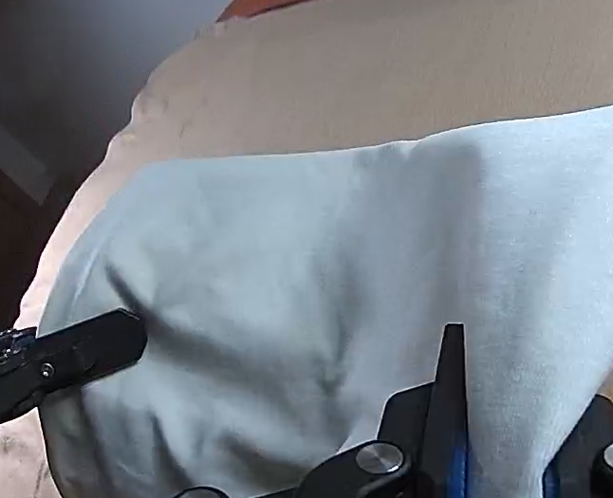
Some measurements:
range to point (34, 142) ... 163 centimeters.
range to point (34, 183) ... 171 centimeters.
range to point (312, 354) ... 15 centimeters.
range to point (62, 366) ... 18 centimeters.
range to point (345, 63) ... 38 centimeters.
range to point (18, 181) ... 168 centimeters.
